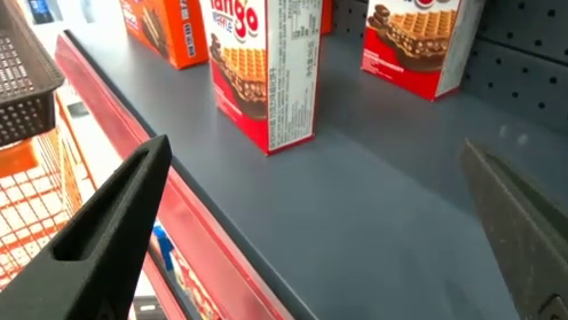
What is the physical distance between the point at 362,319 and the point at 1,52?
0.760m

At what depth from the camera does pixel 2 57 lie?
0.645 meters

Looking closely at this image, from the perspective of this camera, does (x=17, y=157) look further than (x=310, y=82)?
Yes

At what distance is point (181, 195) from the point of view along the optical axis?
0.267m

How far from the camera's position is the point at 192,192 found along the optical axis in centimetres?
27.4

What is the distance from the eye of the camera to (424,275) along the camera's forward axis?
0.685 ft

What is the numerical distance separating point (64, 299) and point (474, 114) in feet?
1.122

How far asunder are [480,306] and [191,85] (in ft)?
0.992

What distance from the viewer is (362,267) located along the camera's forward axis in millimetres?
214

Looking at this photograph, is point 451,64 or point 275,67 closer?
point 275,67

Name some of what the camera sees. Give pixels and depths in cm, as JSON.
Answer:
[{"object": "grey shelf", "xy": [385, 254], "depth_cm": 22.0}, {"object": "wafer boxes", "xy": [267, 47], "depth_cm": 22.3}]

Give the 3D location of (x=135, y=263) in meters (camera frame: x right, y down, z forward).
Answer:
(-0.037, 0.026, 0.094)

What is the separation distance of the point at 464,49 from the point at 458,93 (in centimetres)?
4.5

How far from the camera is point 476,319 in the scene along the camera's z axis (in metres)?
0.190

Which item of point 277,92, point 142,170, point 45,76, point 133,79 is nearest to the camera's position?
point 142,170

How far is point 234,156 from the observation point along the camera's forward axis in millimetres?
290

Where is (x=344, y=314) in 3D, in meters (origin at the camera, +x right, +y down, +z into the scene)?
(0.031, 0.080, 0.193)

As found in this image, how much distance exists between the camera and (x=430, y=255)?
219 mm
